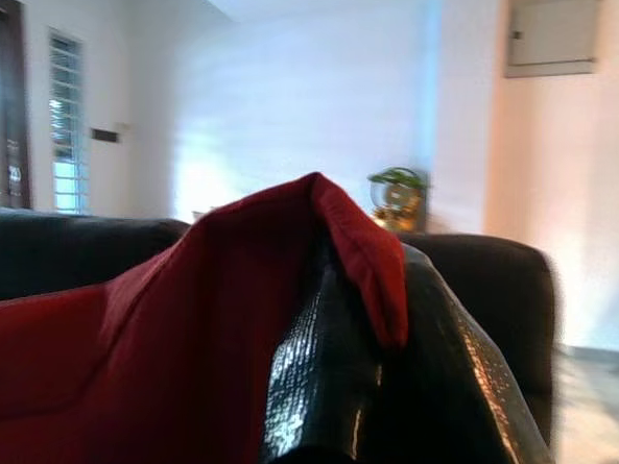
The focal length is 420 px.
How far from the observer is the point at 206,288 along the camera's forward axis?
86 millimetres

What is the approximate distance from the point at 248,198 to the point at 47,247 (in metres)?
0.956

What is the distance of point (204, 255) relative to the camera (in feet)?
0.281

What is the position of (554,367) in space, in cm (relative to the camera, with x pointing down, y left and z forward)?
(22.6, -40.8, 70.1)

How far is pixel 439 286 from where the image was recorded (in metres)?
0.063

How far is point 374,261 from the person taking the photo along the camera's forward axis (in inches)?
2.47

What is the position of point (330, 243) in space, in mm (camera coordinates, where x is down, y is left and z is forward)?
(2, -3, 70)

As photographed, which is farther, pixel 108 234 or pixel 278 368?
pixel 108 234

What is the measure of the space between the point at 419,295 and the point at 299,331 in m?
0.018

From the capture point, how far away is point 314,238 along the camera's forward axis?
0.238 feet

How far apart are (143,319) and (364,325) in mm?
49

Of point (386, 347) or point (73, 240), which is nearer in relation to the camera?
point (386, 347)

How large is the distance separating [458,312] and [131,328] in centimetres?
6.4

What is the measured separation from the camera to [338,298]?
0.199ft

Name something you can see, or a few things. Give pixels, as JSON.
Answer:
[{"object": "wall panel", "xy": [552, 32]}, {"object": "window", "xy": [67, 124]}]

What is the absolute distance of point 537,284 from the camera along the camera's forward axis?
2.343ft

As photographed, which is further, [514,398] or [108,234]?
[108,234]

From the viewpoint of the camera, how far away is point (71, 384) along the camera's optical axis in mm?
94
